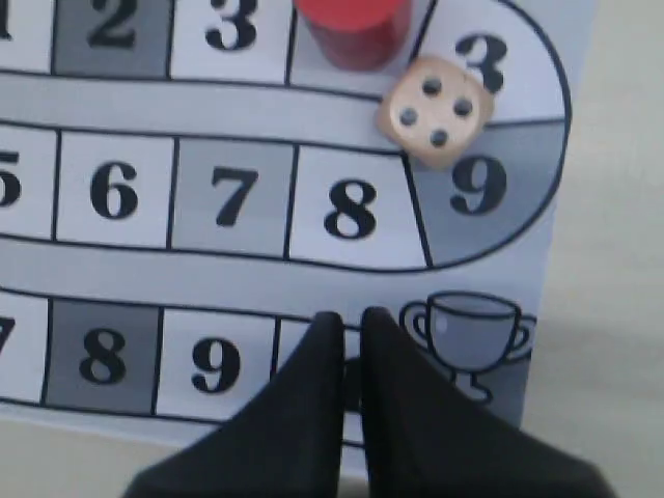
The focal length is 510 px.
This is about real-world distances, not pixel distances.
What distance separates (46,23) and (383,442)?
199mm

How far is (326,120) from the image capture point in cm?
18.7

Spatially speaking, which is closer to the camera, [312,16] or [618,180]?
[312,16]

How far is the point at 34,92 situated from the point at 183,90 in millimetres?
59

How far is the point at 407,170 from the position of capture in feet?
0.608

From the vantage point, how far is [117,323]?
8.05 inches

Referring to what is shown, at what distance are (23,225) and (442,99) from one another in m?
0.168

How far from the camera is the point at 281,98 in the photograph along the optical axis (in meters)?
0.188

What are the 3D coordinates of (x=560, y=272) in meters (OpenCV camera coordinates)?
(0.082, 0.015, 0.183)

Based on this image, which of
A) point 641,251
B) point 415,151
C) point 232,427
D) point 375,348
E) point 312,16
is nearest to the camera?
point 232,427

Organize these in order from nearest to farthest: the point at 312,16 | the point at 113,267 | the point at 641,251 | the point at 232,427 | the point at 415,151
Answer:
1. the point at 232,427
2. the point at 312,16
3. the point at 415,151
4. the point at 641,251
5. the point at 113,267

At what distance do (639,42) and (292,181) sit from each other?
0.418 ft

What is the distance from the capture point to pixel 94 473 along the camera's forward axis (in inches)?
8.38

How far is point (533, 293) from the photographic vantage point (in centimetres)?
18.5

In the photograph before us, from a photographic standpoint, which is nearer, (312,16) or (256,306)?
(312,16)

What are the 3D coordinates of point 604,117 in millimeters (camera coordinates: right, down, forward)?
(93, -38, 176)

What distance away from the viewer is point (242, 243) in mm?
195

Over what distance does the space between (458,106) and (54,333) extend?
0.582 ft

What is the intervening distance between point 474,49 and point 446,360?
112mm

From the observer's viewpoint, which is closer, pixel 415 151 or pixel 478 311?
pixel 415 151

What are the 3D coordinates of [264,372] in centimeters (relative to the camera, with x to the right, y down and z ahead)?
(-2.6, 5.6, 20.0)

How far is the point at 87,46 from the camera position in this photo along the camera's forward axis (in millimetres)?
195

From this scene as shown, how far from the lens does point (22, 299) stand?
0.682 ft
